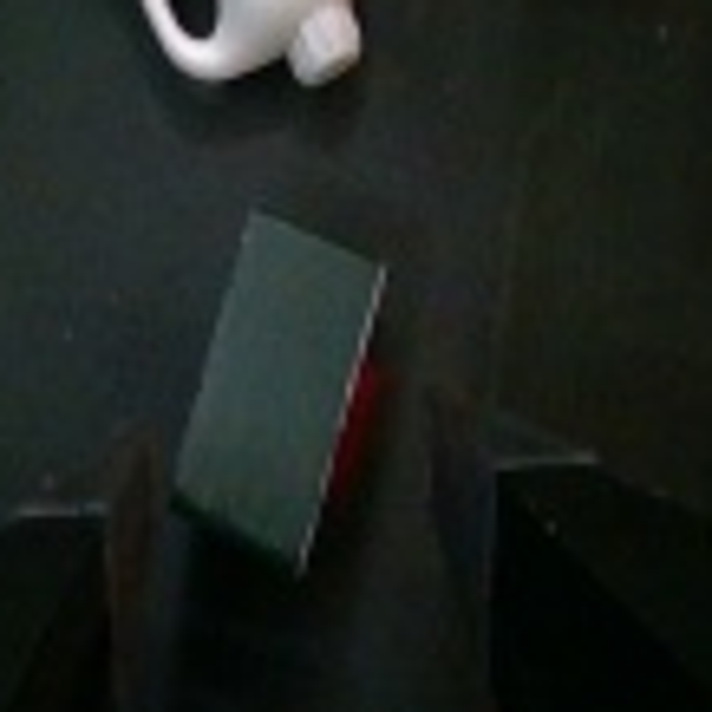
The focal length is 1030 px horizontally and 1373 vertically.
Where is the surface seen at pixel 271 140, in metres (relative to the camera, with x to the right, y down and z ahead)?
(-0.017, -0.031, 0.198)

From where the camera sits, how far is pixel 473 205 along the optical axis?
0.198 metres

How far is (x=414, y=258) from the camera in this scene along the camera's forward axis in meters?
0.197

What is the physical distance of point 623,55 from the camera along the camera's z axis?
20.0 cm

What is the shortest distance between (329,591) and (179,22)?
87 mm

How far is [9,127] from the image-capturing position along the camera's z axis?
197mm

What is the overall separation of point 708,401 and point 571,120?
4.7 cm

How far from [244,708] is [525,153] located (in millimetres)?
95

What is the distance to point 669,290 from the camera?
19.7cm

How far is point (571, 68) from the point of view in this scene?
0.199 metres

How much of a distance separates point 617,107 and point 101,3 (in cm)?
10.2

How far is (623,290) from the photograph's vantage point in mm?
197

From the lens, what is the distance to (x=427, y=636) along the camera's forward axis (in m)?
0.193

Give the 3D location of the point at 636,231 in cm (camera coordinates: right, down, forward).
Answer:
(5.3, -1.8, 19.8)

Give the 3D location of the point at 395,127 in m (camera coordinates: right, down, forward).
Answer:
(0.007, -0.033, 0.198)

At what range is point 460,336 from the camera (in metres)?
0.196

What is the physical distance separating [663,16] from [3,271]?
13.3 centimetres
